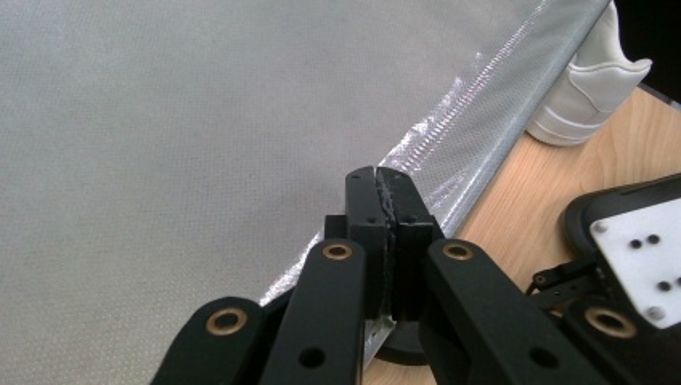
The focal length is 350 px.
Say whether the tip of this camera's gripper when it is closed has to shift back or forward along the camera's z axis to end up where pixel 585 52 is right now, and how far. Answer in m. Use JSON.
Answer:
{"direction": "forward", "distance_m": 0.262}

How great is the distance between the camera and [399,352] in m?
0.26

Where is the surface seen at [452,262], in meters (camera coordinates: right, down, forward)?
(0.023, 0.014, 0.071)

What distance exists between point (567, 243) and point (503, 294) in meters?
0.33

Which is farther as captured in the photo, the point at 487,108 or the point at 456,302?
the point at 487,108

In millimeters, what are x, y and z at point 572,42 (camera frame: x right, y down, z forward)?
(104, -67, 153)

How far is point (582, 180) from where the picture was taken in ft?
1.22

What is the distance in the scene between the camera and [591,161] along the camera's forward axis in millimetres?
385

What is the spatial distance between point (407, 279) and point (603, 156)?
1.381 ft

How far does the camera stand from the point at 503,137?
0.378ft

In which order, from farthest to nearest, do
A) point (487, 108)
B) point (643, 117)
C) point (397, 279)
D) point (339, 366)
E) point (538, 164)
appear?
point (643, 117) > point (538, 164) > point (487, 108) > point (397, 279) > point (339, 366)

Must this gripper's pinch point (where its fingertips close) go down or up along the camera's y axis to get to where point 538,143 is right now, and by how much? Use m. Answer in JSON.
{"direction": "up", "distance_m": 0.061}

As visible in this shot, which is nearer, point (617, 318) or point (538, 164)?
point (617, 318)

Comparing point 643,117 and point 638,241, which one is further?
point 643,117

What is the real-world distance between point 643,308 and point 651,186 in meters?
0.25

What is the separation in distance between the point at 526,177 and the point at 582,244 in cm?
8.5

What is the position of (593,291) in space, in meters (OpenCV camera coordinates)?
(0.164, 0.064, 0.222)

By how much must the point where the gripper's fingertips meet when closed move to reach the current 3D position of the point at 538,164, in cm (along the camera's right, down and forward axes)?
(20.5, -3.6, 26.1)

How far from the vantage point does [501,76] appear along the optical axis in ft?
0.49

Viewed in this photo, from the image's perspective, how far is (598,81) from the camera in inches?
12.27

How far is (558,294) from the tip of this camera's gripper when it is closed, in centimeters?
18.9

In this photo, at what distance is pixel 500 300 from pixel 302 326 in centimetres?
3.4

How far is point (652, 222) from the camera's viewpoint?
0.535 ft

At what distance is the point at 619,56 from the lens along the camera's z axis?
0.33 meters

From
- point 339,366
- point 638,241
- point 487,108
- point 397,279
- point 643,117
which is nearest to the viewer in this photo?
point 339,366

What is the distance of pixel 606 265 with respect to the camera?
16.9 centimetres

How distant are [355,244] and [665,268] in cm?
16.3
